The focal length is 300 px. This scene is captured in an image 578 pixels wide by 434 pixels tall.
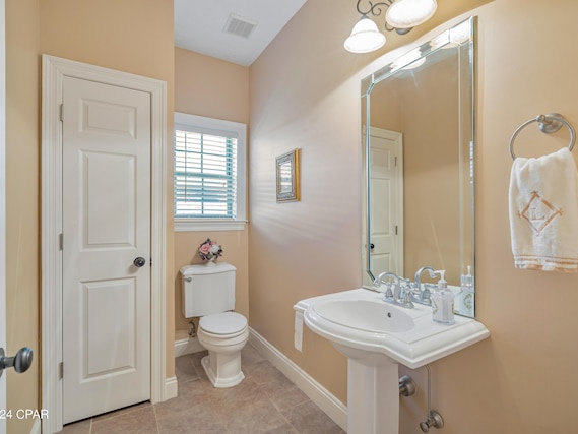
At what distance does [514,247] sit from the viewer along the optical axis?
954mm

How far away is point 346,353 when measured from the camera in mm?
1178

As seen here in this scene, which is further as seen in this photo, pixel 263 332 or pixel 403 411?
pixel 263 332

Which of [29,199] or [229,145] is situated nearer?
[29,199]

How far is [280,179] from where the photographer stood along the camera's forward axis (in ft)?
8.22

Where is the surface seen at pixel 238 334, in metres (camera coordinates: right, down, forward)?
(-0.37, 0.88, 2.22)

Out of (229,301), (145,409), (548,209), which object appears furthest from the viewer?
(229,301)

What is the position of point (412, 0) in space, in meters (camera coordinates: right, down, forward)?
(0.53, -0.91, 1.23)

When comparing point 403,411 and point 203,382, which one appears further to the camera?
point 203,382

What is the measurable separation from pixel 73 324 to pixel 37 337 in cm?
17

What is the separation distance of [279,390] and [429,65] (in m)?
2.25

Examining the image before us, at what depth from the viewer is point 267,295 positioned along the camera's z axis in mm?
2733

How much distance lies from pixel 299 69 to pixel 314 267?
150cm

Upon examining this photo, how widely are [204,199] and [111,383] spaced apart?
5.35 ft

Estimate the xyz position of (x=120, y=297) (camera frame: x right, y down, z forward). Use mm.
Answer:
(-1102, 526, 1991)

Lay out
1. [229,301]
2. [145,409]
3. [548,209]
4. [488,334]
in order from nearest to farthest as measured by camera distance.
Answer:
[548,209] → [488,334] → [145,409] → [229,301]

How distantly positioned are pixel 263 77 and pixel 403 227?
6.83ft

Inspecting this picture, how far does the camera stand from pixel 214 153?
3.02m

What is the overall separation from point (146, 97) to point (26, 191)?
3.02 feet

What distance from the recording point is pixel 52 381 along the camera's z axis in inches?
70.9

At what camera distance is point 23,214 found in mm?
1544

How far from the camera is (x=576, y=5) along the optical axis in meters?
0.88

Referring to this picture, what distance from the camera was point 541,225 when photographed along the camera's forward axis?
88 centimetres
